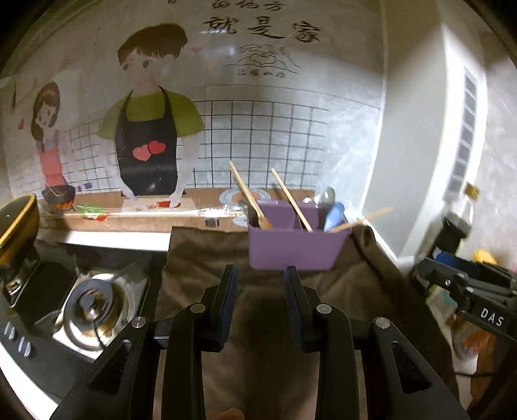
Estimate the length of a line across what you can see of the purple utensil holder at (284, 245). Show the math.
Physical size ≈ 13.5 cm
Opposite edges: (299, 270), (300, 202)
Size in pixels = sqrt((300 - 299)^2 + (270 - 202)^2) = 68 px
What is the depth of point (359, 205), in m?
0.495
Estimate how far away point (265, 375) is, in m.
0.209
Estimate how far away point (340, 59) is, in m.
0.296
